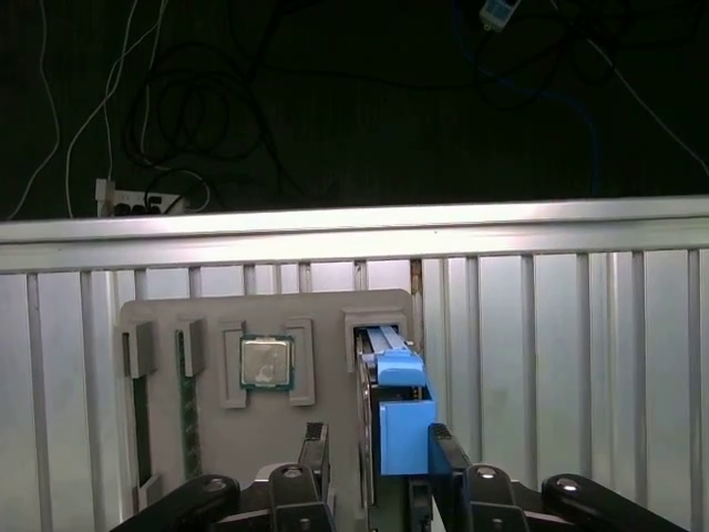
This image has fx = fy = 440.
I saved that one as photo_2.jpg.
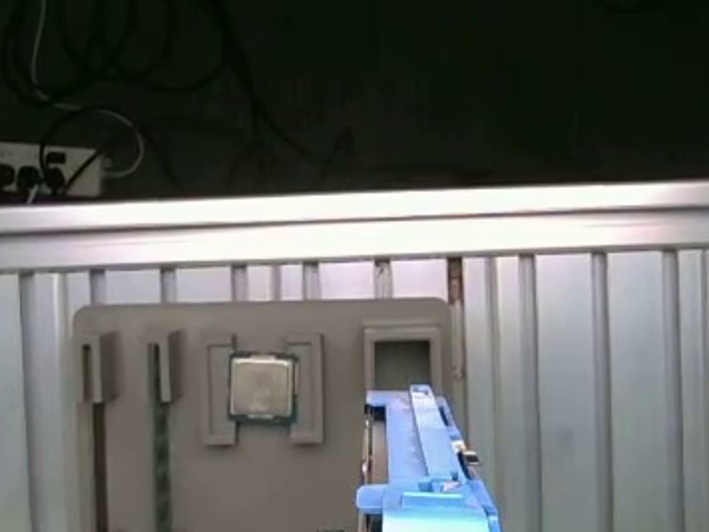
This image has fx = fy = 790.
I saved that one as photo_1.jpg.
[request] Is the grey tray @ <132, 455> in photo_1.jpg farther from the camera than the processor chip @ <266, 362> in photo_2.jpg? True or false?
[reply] True.
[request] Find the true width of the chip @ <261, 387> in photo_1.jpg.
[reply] 1.4 in.
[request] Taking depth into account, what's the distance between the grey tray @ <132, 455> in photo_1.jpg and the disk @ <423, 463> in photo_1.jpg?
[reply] 12.1 in.
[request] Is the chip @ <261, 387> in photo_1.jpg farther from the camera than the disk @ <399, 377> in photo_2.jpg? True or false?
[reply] True.
